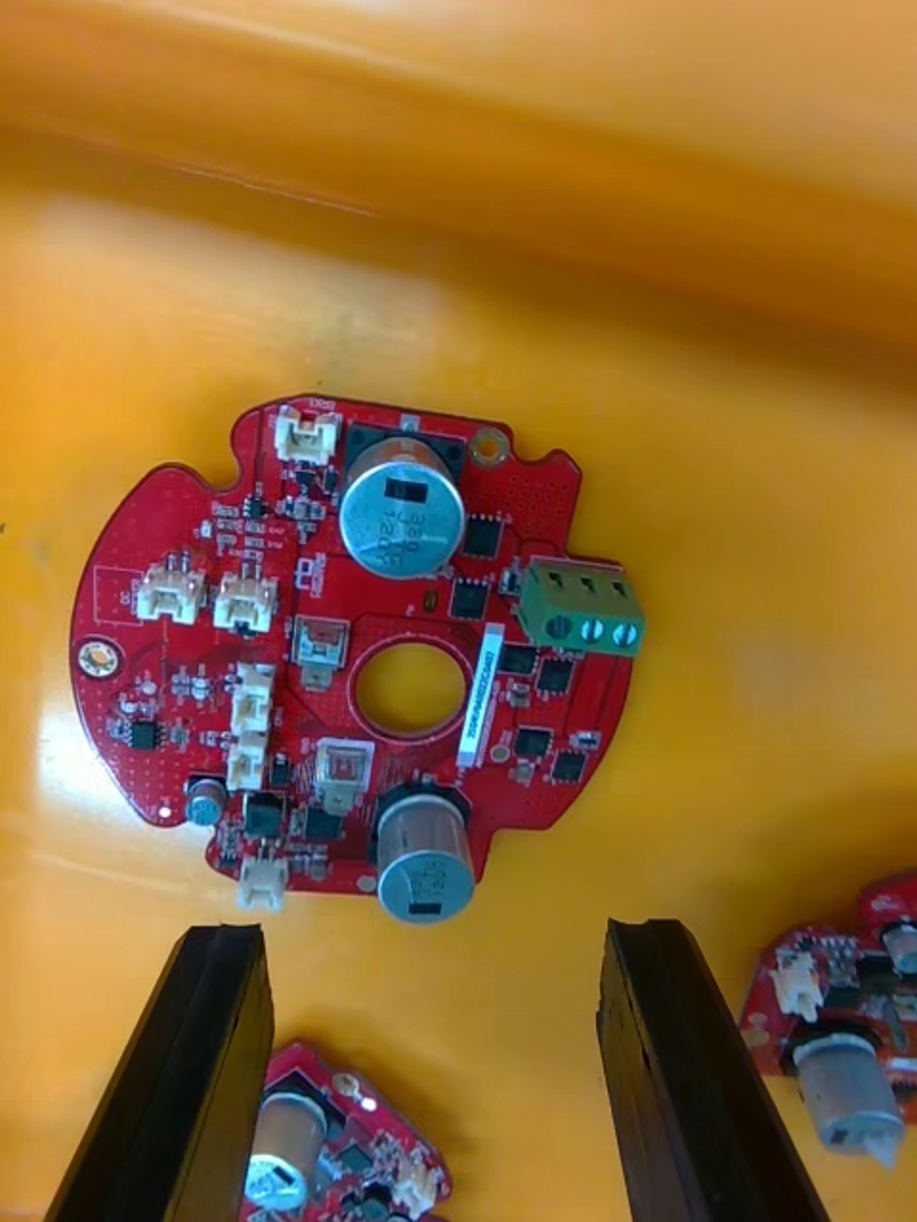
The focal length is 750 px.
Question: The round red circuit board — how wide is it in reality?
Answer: 93 millimetres

